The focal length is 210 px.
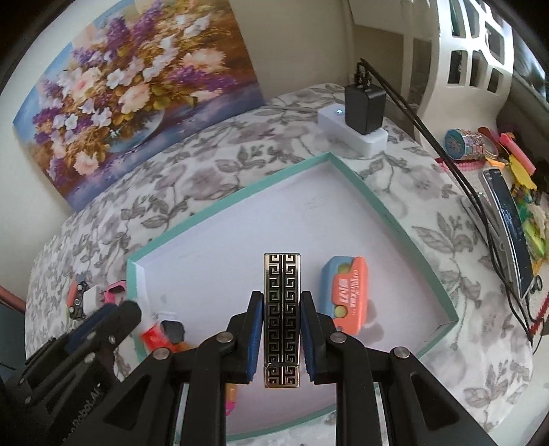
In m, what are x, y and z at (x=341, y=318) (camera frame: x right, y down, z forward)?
(0.050, 0.060, 0.153)

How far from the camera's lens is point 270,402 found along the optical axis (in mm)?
148

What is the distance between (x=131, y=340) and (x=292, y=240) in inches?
9.44

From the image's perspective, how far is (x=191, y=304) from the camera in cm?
20.5

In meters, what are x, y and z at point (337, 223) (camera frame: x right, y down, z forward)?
(0.062, -0.019, 0.215)

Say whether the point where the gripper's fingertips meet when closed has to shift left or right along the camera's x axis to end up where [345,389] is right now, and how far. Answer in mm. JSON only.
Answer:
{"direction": "right", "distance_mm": 20}

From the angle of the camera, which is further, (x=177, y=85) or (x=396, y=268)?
(x=177, y=85)

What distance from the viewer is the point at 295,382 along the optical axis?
98 mm

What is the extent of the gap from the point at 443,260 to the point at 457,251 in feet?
0.087

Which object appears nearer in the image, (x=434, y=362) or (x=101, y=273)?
(x=434, y=362)

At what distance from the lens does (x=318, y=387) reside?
0.148m

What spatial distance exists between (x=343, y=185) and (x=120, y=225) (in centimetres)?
36.4

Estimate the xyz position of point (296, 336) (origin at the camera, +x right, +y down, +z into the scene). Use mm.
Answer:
(10, 51, 104)

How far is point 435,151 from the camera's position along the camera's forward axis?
0.251 m

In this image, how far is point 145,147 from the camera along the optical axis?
0.359 metres

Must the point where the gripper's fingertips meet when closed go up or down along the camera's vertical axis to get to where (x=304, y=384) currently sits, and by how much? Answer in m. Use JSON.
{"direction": "down", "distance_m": 0.087}

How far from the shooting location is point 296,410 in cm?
14.0

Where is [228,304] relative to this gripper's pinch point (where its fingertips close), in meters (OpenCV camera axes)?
(-0.051, 0.026, 0.069)

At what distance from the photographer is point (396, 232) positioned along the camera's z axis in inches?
7.09

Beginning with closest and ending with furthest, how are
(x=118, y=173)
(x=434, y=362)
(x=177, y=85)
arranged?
(x=434, y=362) → (x=177, y=85) → (x=118, y=173)

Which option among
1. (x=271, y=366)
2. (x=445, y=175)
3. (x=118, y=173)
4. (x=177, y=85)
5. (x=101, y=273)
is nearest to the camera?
(x=271, y=366)

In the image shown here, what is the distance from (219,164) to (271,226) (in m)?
0.153

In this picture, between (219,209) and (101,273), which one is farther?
(101,273)

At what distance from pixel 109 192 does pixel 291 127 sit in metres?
0.426

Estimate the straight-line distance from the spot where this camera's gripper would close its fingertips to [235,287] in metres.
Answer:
0.088

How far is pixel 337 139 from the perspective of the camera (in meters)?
0.280

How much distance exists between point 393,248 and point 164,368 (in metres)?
0.208
